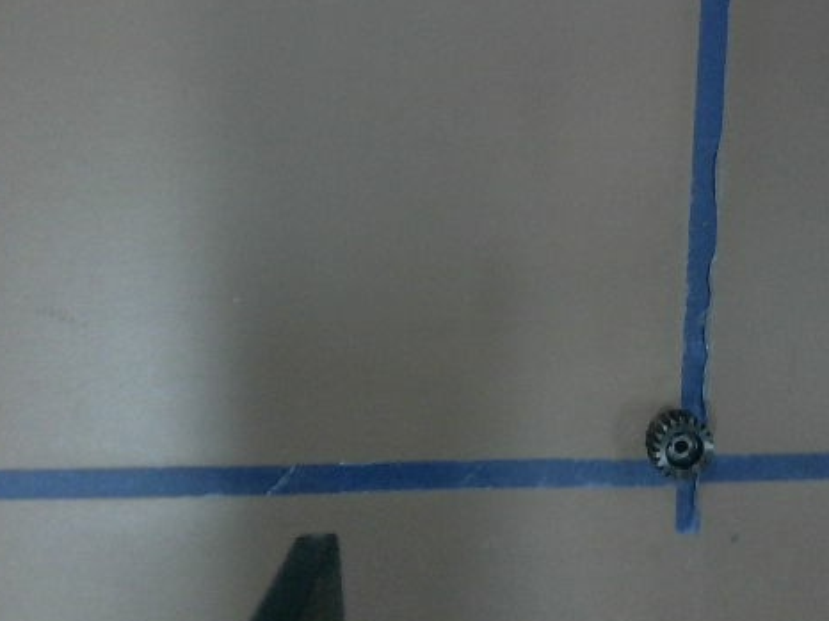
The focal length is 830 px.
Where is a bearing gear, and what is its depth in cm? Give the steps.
Location: (678, 440)
Edge pixels: (654, 420), (703, 469)
Span in the image = sqrt((703 - 654)**2 + (469 - 420)**2) = 69 px
True span ~ 2.5 cm
Depth = focal length * true span / span in the image = 830 * 2.5 / 69 = 30.1 cm
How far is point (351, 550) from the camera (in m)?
0.280
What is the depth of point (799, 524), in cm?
29.4
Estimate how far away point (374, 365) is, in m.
0.272
